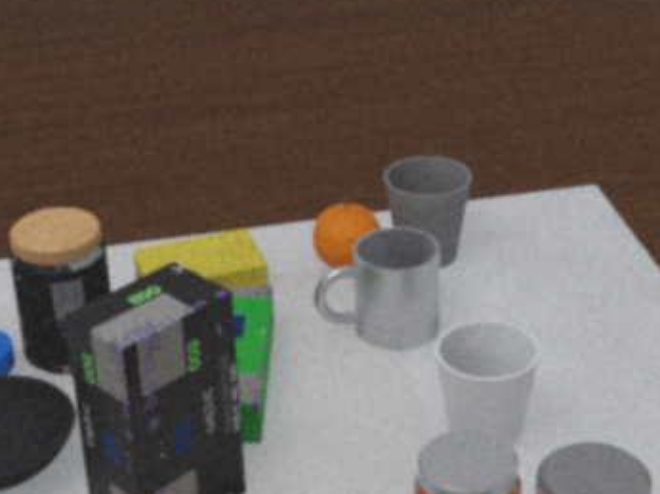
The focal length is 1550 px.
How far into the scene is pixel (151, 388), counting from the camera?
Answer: 1.03 metres
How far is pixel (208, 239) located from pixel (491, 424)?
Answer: 0.37 metres
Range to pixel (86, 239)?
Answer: 1.23 metres
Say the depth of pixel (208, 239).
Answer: 1.41 metres
